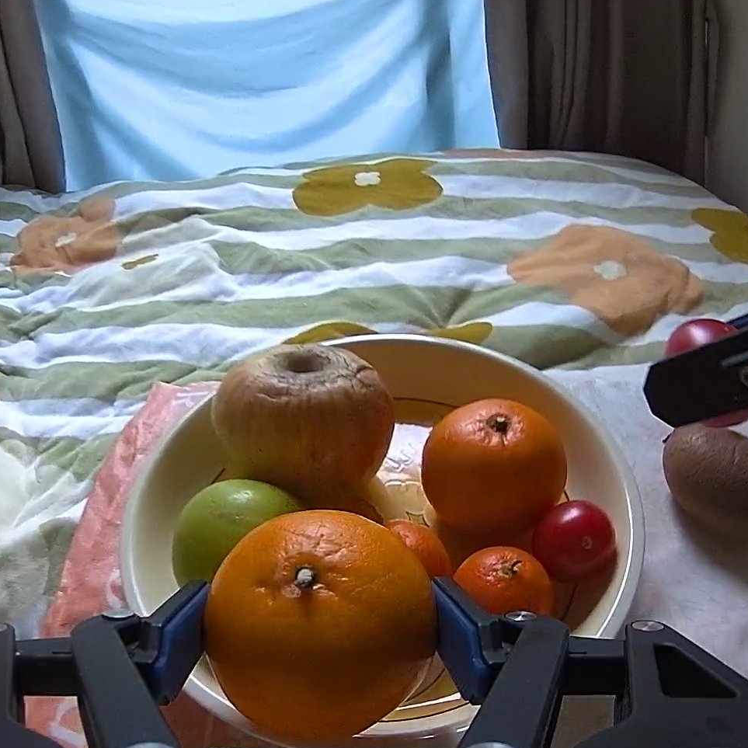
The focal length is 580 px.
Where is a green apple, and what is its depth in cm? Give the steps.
Location: (226, 510)
Opposite edges: (172, 560), (270, 484)
Size in the image = √((270 - 172)² + (560 - 484)²) = 124 px
Actual size ≈ 4.3 cm
Depth = focal length · actual size / size in the image = 580 · 4.3 / 124 = 20.1 cm
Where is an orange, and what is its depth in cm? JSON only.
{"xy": [321, 608], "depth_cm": 11.9}
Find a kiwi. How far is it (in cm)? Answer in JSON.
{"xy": [722, 478], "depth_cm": 20.3}
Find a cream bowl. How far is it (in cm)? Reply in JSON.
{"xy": [429, 377], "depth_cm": 27.8}
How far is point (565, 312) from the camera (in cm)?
63.0
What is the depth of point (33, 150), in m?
1.200
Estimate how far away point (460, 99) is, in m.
1.256
